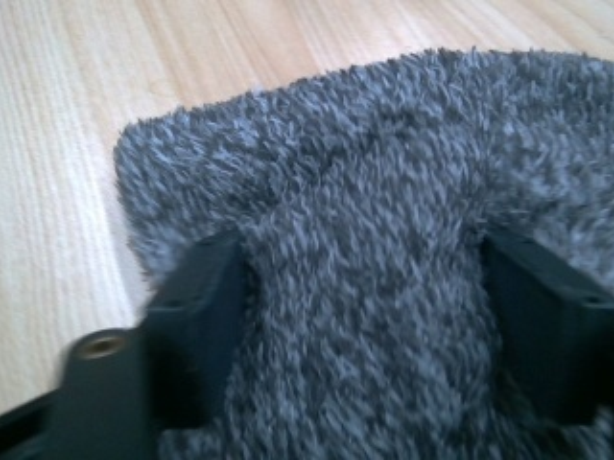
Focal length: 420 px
Is the spot at (225, 29) located more distant from the camera compared to the spot at (275, 407)?
A. No
B. Yes
Answer:
B
Could you estimate how far the spot at (476, 391) is from the camera?
A. 5.2 cm
B. 8.2 cm
Answer:
B
Would the spot at (156, 85) be more than 8.6 cm from the camera in this shot?
A. Yes
B. No
Answer:
A
Depth estimate for the spot at (273, 62), please.
A. 14.4 cm
B. 30.8 cm
C. 66.0 cm
Answer:
A
Work out whether the spot at (528, 71) or the spot at (277, 436) is the more distant one.
A. the spot at (277, 436)
B. the spot at (528, 71)
Answer:
B
Tell me how far it is between the spot at (275, 407) and the spot at (277, 436). (in centimeters)
Answer:
0.5 cm.
Measure how far the spot at (225, 29) and the spot at (476, 391) are from each other.
A. 28.1 cm
B. 14.0 cm
C. 56.3 cm
D. 112.8 cm
Answer:
B
